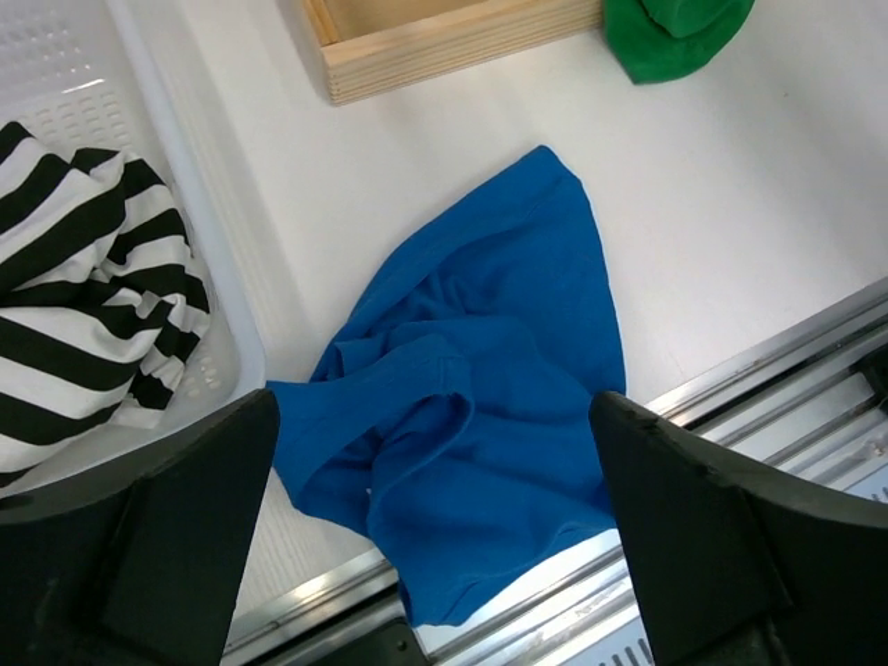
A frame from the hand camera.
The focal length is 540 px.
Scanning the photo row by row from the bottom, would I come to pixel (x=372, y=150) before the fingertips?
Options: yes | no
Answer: no
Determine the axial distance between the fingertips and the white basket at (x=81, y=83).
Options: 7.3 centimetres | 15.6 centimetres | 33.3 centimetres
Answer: 33.3 centimetres
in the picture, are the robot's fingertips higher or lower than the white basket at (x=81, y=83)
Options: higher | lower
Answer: lower
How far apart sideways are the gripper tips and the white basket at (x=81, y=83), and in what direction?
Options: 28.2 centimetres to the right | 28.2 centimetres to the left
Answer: 28.2 centimetres to the left
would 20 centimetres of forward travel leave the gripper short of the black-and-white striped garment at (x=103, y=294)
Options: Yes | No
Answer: No
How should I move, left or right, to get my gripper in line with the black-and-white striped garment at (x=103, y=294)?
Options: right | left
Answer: left
